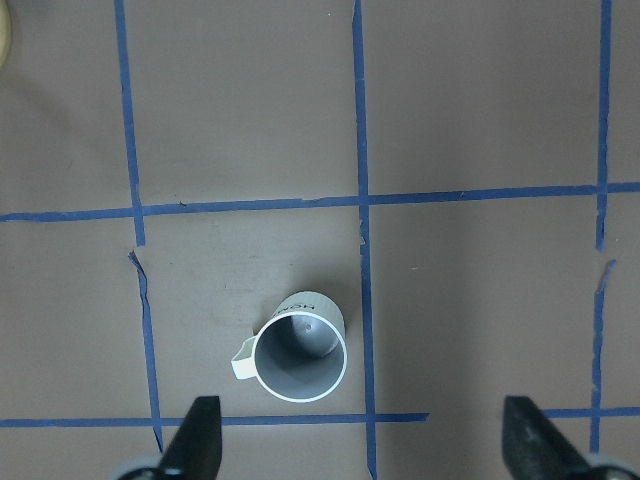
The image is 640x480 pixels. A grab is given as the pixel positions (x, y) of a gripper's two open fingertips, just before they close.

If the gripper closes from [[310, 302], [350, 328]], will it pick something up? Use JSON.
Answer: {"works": false, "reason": "finger_hits_object"}

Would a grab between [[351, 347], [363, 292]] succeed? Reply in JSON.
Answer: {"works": false, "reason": "finger_hits_object"}

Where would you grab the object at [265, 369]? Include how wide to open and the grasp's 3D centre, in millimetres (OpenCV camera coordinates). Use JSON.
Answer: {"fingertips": [[252, 336], [347, 323]], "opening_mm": 90, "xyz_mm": [-27, 84, 434]}

